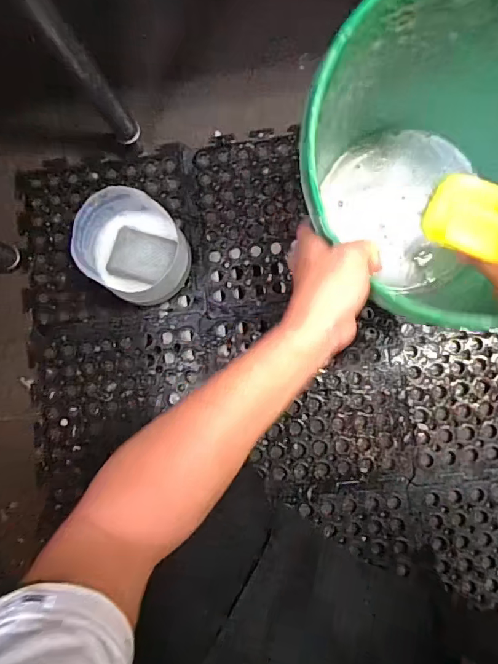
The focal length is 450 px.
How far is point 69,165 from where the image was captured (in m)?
0.776

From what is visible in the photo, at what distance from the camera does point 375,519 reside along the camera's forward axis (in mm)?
698

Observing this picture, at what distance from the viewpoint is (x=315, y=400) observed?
2.355 ft

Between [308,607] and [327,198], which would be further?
[327,198]

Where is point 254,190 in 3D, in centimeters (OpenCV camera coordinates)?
(0.9, -23.5, 75.7)

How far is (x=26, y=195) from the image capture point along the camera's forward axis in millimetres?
765

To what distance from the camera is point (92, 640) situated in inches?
9.97

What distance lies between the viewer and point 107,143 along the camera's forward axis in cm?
84.5

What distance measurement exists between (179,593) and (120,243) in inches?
18.88

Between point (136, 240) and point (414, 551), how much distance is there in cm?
62.4

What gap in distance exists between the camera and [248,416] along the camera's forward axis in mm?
354

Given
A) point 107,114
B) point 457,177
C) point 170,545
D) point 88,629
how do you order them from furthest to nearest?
point 107,114 > point 457,177 > point 170,545 > point 88,629

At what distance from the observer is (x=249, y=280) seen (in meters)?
0.751

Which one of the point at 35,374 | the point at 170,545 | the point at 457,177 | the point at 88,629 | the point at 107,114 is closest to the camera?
the point at 88,629

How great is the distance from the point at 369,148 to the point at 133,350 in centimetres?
49.1

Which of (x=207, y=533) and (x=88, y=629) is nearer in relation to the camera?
(x=88, y=629)

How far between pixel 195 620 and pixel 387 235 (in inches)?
22.37

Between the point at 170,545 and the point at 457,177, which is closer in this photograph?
the point at 170,545

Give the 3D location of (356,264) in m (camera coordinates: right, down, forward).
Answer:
(0.085, -0.053, 0.360)

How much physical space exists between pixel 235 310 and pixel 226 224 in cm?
14.5

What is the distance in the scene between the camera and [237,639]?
0.394 meters

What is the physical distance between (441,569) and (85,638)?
602 mm

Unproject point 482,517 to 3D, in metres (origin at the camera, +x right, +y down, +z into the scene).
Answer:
(0.354, 0.281, 0.688)
